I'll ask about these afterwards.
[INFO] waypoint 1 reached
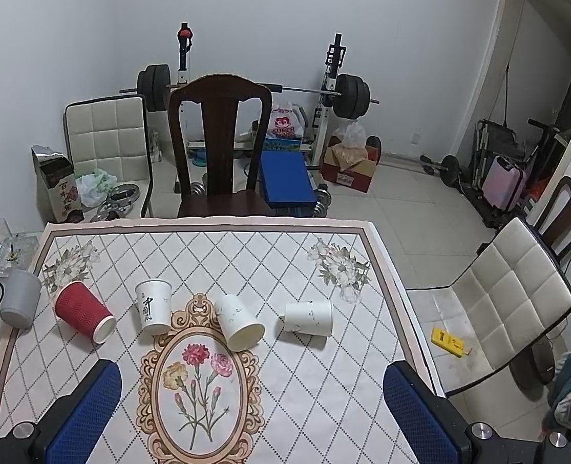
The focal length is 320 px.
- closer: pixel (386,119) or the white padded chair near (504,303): the white padded chair near (504,303)
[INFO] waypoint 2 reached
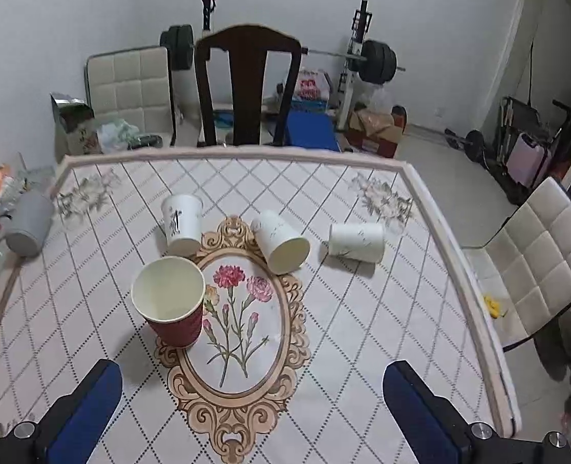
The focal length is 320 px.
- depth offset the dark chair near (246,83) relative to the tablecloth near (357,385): 2.6ft
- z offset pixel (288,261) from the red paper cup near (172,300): 0.5ft
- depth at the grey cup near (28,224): 1.4ft
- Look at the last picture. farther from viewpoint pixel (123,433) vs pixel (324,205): pixel (324,205)
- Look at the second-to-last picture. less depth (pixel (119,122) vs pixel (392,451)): pixel (392,451)
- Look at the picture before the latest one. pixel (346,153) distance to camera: 7.2ft
